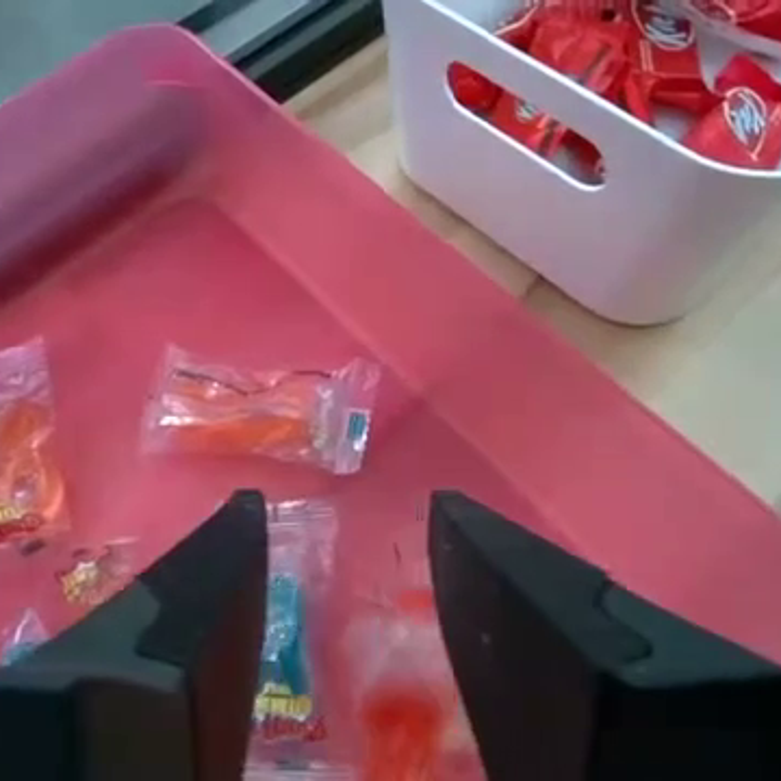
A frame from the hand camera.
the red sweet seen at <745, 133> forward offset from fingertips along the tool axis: 13.7 centimeters
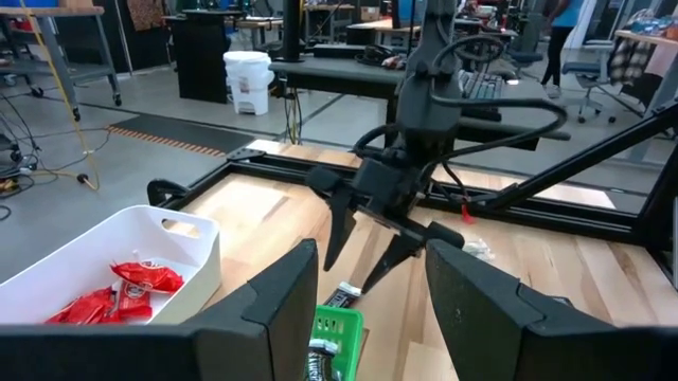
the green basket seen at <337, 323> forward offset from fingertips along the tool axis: 17.1 centimeters
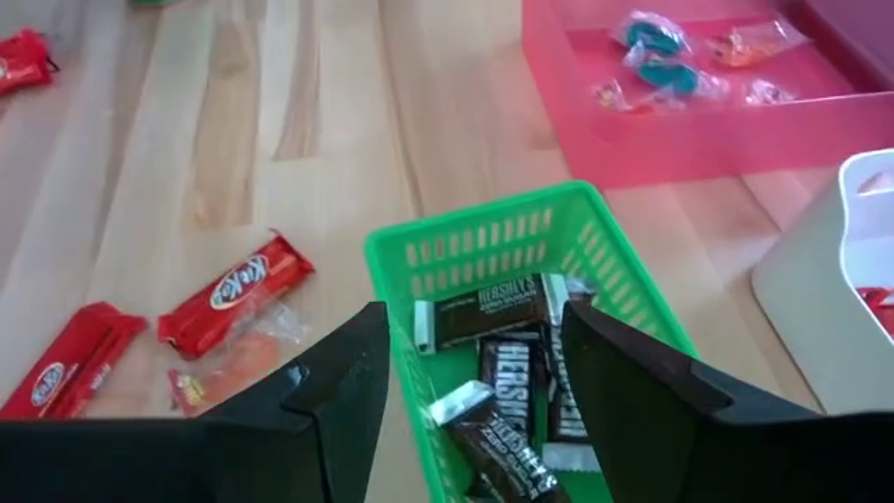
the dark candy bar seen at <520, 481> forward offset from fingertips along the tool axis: 4.0 centimeters
